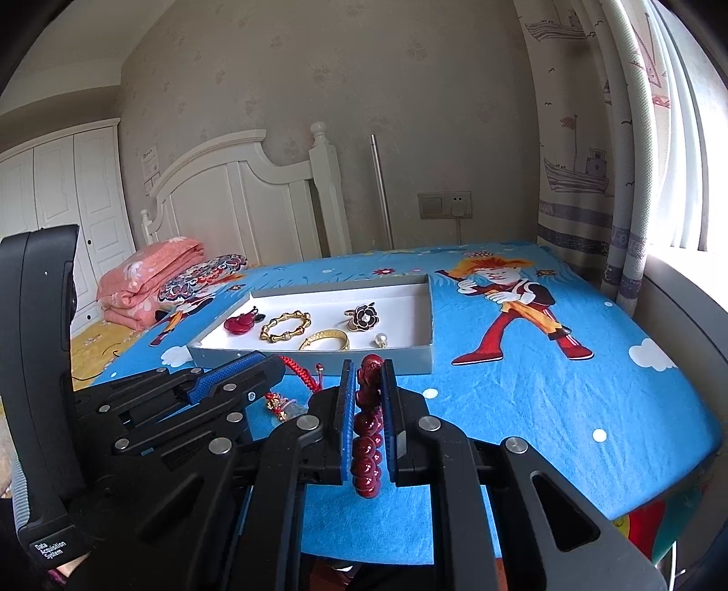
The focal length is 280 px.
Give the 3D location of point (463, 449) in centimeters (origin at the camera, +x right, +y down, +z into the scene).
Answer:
(2.5, 3.8, 6.2)

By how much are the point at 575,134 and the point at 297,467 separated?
2.198ft

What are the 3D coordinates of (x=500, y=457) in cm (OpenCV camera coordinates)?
(3.6, 4.2, 6.0)

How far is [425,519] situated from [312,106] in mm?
1152

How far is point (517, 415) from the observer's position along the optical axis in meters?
0.182

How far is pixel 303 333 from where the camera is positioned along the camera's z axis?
0.352 meters

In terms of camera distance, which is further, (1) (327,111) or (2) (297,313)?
(1) (327,111)

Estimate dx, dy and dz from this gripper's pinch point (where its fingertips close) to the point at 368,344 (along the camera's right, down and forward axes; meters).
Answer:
(0.002, 0.012, 0.180)

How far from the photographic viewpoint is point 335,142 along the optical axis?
897mm

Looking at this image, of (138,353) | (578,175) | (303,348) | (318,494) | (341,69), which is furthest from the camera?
(341,69)

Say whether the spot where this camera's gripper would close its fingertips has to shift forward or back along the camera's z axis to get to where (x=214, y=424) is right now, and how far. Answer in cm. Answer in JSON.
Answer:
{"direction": "back", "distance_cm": 4.2}

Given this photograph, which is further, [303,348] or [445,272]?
[445,272]

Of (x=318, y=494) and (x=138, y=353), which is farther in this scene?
(x=138, y=353)

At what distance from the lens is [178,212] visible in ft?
4.217

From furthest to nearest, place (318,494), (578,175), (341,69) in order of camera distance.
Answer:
(341,69), (578,175), (318,494)

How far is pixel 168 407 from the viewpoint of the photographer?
0.123 m

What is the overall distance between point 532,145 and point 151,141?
6.993 feet

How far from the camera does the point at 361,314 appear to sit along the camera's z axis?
32.8cm

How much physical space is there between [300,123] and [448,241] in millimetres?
717

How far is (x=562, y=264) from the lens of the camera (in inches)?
17.05

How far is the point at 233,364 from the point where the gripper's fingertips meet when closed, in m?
0.084

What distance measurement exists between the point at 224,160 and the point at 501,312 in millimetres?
1243

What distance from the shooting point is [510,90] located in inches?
23.95

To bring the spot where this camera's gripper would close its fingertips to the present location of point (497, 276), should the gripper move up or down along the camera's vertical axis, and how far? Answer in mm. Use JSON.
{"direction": "up", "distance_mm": 76}

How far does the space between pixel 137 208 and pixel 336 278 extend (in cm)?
210.7

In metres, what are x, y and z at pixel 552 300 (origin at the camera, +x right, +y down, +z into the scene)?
(0.255, -0.001, 0.325)

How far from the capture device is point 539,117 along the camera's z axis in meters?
0.471
